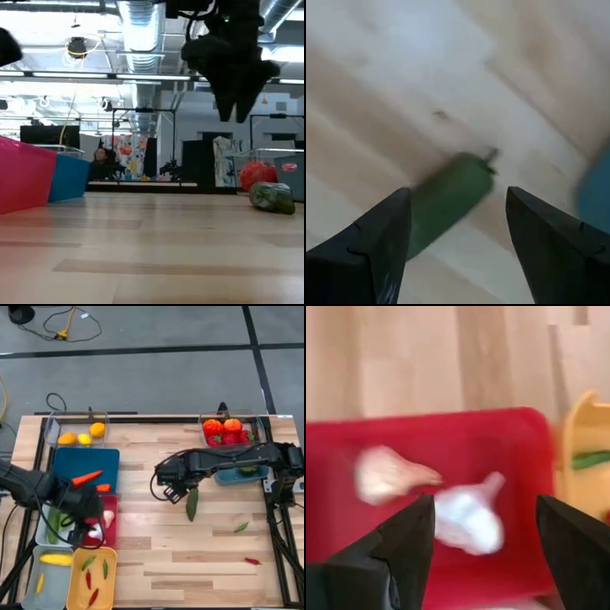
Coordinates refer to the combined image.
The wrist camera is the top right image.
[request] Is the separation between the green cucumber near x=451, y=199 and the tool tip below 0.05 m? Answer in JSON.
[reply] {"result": false}
